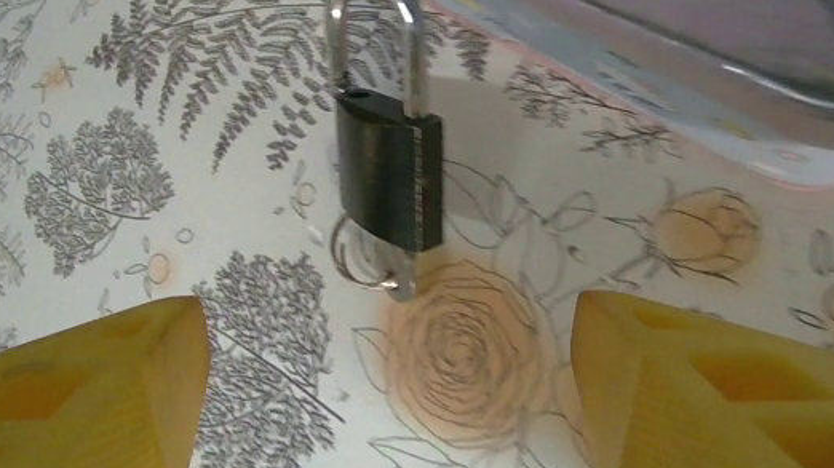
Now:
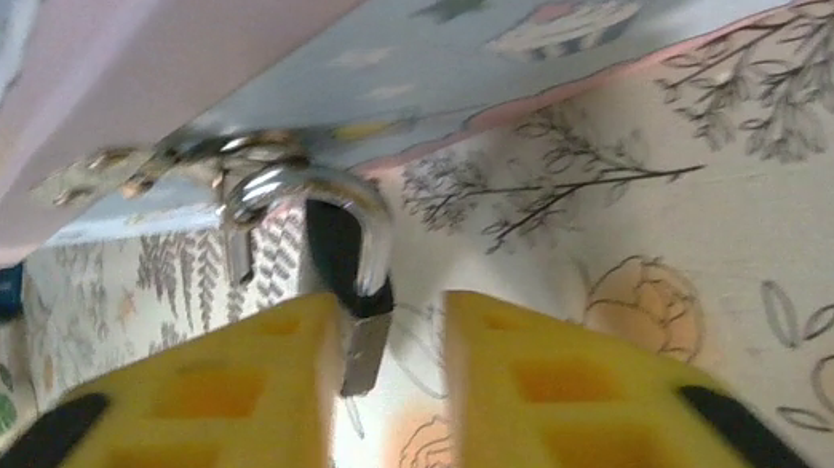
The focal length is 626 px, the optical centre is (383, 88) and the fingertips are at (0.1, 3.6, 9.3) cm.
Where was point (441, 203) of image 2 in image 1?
[549, 100]
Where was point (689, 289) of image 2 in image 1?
[756, 220]
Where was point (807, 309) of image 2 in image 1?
out of view
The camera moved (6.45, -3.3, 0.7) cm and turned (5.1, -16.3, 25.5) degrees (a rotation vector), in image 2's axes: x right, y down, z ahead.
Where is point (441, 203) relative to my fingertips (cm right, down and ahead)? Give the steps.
Match in image 1: (549, 100)
Lens distortion: small
Corrected for the turn = (549, 100) rotated by (-5.1, 16.3, -25.5) degrees = (755, 35)
Shift in x = 755 - 441 = 314 px
Pixels from centre = 755 - 383 = 372 px
Depth = (focal length × move right - pixels from centre × move ahead) / shift = (626 × 6.45 - 372 × 0.7) / 314 = (4037.7 - 260.4) / 314 = 3777.3 / 314 = 12.0 cm
Right of the camera = (x - centre x) × depth / focal length = (441 - 383) × 12.0 / 626 = 1.1 cm
Down from the camera = (y - centre y) × depth / focal length = (203 - 88) × 12.0 / 626 = 2.2 cm
From the fingertips = (right, down, depth) - fingertips = (1.1, 2.2, 12.0) - (0.1, 3.6, 9.3) = (1.0, -1.4, 2.7) cm
Between the fingers? no
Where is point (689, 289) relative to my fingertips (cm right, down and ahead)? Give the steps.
Match in image 1: (756, 220)
Lens distortion: small
Corrected for the turn = (756, 220) rotated by (-5.1, 16.3, -25.5) degrees = (1103, 50)
Shift in x = 1103 - 689 = 414 px
Pixels from centre = 1103 - 383 = 720 px
Depth = (focal length × move right - pixels from centre × move ahead) / shift = (626 × 6.45 - 720 × 0.7) / 414 = (4037.7 - 504) / 414 = 3533.7 / 414 = 8.5 cm
Right of the camera = (x - centre x) × depth / focal length = (689 - 383) × 8.5 / 626 = 4.2 cm
Down from the camera = (y - centre y) × depth / focal length = (289 - 88) × 8.5 / 626 = 2.7 cm
From the fingertips = (right, down, depth) - fingertips = (4.2, 2.7, 8.5) - (0.1, 3.6, 9.3) = (4.1, -0.9, -0.8) cm
Between the fingers? maybe
